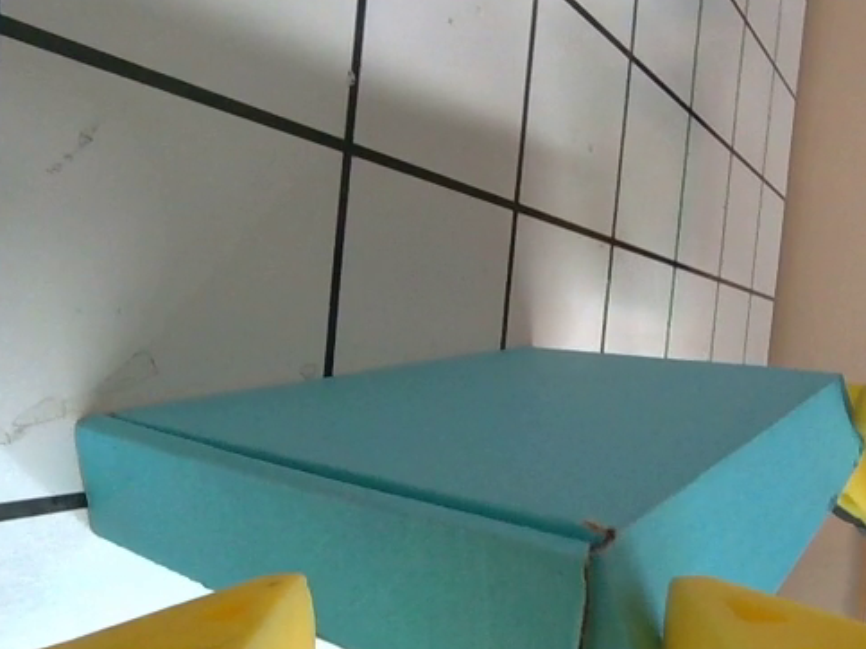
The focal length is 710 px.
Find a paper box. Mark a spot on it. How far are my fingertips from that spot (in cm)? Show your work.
Where the fingertips would meet: pixel (486, 608), depth ≈ 9.4 cm
Paper box: pixel (488, 517), depth ≈ 10.6 cm
Forward = object depth - fingertip depth = 10.6 - 9.4 = 1.2 cm
Right of the fingertips ≈ 0.1 cm
Down from the fingertips ≈ -0.9 cm
Distance = sqrt(forward^2 + right^2 + down^2) = sqrt(1.2^2 + 0.1^2 + (-0.9)^2) = 1.5 cm
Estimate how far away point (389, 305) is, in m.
0.24
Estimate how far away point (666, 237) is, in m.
0.45
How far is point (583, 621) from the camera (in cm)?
9.2
